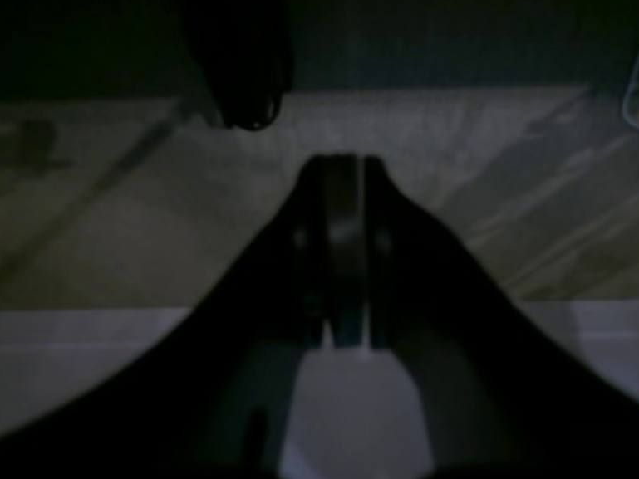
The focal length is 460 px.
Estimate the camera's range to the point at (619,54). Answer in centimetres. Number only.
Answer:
40.6
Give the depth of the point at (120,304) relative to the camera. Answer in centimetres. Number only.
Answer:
75.0
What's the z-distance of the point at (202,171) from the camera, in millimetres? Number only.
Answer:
539
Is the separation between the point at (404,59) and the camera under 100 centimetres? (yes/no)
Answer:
yes
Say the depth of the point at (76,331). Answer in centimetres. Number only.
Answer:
76.0
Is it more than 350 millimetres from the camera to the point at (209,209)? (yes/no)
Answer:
yes
